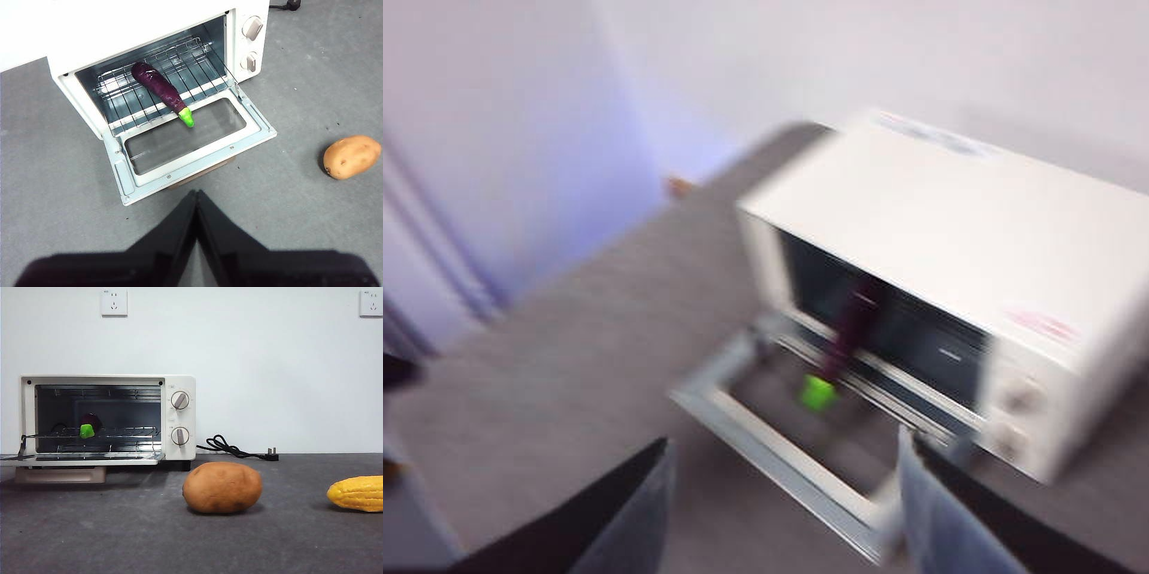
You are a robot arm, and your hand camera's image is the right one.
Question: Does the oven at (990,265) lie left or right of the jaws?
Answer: right

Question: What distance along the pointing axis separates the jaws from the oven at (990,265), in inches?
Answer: 15 inches

